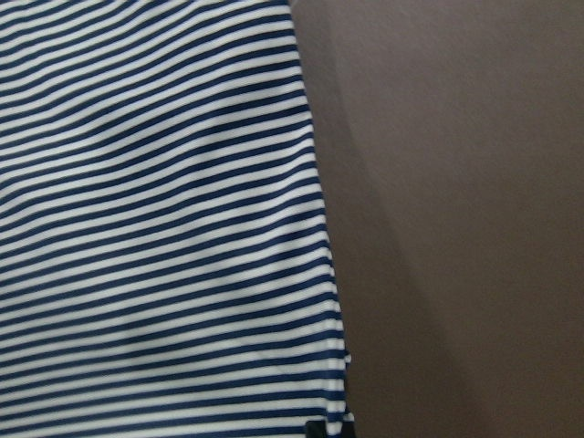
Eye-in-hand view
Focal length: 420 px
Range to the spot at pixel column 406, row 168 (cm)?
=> 17.2 centimeters
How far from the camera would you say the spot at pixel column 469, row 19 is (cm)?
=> 16.9 centimeters
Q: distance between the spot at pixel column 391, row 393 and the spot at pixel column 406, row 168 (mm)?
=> 91 millimeters
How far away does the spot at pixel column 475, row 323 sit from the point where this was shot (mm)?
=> 165 millimeters
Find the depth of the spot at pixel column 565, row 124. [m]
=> 0.162 meters
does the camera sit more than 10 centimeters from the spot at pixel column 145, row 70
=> yes
